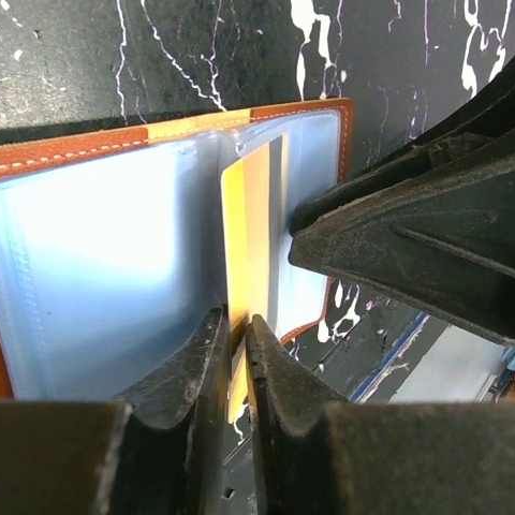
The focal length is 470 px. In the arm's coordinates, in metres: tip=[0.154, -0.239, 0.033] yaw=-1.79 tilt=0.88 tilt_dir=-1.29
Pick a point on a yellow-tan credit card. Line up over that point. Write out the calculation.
Yellow-tan credit card: pixel (248, 225)
Spot straight below the gripper: (207, 301)
Error right in the image ≈ 0.013 m
Error up in the image ≈ 0.025 m
Image right, in the arm's axes = (cos(yaw), sin(yaw)) = (cos(-1.79), sin(-1.79)) = (-0.217, -0.976)
Image up, in the arm's axes = (-sin(yaw), cos(yaw)) = (0.976, -0.217)
Move = error right × image right + error up × image up = 0.013 × (-0.217, -0.976) + 0.025 × (0.976, -0.217) = (0.022, -0.018) m
Target = tip + move = (0.154, -0.239) + (0.022, -0.018) = (0.176, -0.257) m
Distance to move = √(0.022² + (-0.018)²) = 0.028 m
Already lined up (within 0.02 m)? 0.028 ≥ 0.02, so no
